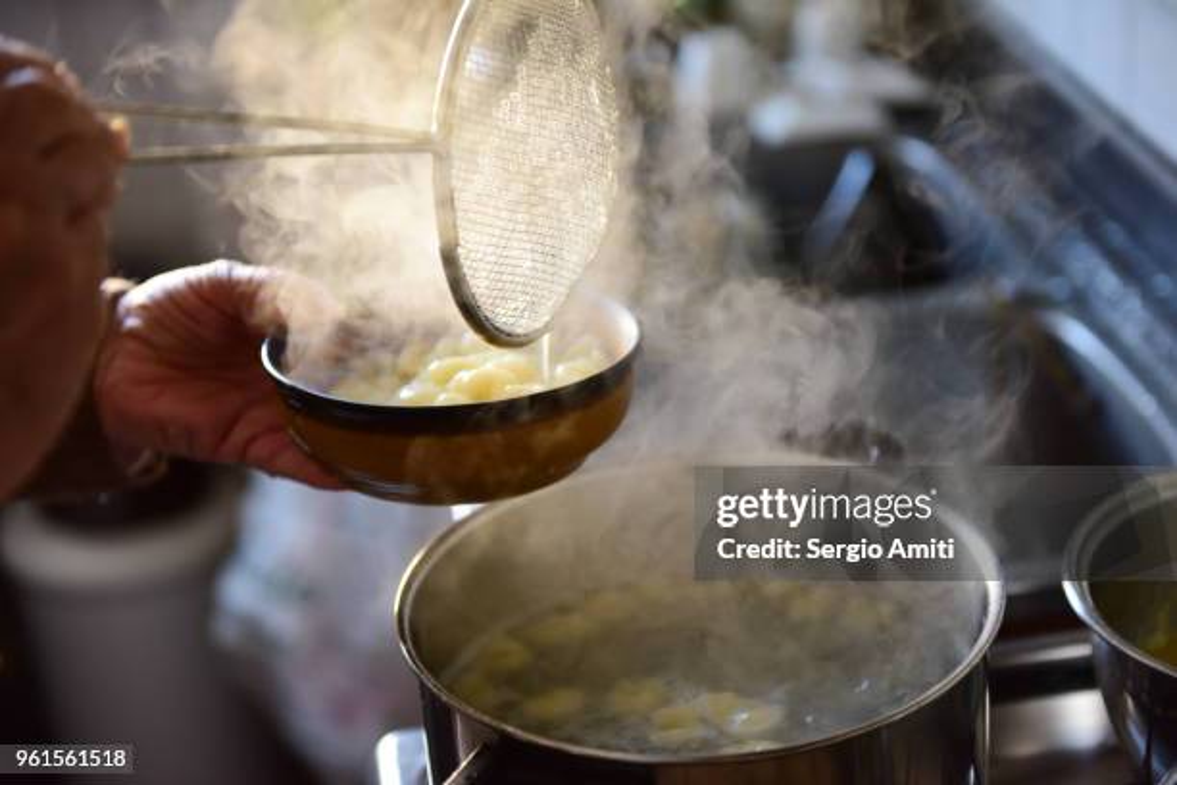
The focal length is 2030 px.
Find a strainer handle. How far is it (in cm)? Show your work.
Position in the image: (277, 151)
Edge pixels: (131, 158), (435, 147)
Apparent size = √((435 - 131)² + (158 - 147)²) = 304 px
True size ≈ 10.7 cm
Distance from the camera = focal length · true size / apparent size = 2030 · 10.7 / 304 = 71.5 cm
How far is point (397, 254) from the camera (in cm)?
104.2
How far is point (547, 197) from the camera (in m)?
0.92
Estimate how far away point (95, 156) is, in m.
0.70
